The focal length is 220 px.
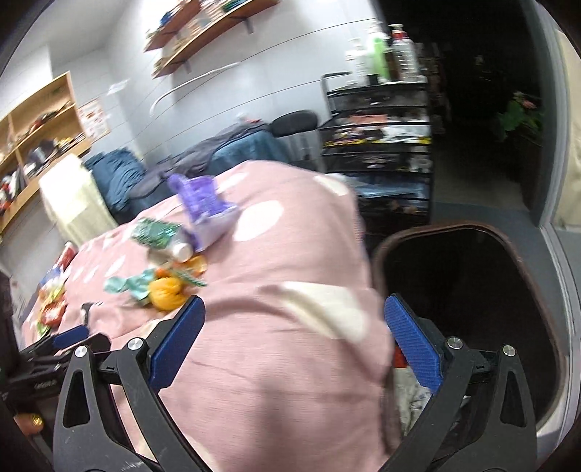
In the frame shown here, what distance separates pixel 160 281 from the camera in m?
0.24

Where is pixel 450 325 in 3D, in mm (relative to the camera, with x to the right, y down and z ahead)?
(324, 182, 343)

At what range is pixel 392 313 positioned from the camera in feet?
0.33

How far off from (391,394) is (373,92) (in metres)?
0.75

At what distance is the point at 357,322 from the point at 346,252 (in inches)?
4.58

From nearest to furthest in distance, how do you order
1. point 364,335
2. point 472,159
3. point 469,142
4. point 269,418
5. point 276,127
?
1. point 269,418
2. point 364,335
3. point 276,127
4. point 472,159
5. point 469,142

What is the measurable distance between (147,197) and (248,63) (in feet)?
3.65

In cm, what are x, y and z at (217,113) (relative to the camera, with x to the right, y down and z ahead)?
(-56.8, -94.0, 148.5)

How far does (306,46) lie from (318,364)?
1.36 meters

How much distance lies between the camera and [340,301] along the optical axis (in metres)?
0.16

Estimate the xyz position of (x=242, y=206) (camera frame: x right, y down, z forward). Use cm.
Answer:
(-7.1, -4.4, 32.7)

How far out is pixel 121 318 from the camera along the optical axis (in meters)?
0.22

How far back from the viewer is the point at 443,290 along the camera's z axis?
31.1 cm

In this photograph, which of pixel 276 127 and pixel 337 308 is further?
pixel 276 127

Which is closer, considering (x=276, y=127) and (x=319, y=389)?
(x=319, y=389)

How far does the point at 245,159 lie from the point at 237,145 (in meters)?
0.08

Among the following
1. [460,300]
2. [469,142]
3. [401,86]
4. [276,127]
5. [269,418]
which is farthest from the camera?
[469,142]

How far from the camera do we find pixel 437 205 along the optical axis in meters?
1.30

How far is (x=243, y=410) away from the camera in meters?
0.11

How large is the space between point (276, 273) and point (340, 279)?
0.07 m

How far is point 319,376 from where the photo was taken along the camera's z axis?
0.418ft

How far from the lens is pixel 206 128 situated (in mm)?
1635
